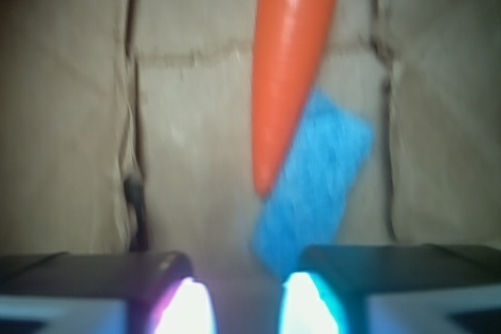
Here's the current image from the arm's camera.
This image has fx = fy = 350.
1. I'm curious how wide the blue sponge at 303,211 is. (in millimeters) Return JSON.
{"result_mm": 26}
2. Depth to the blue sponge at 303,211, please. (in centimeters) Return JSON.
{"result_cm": 12.7}
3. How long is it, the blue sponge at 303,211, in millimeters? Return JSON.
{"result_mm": 64}
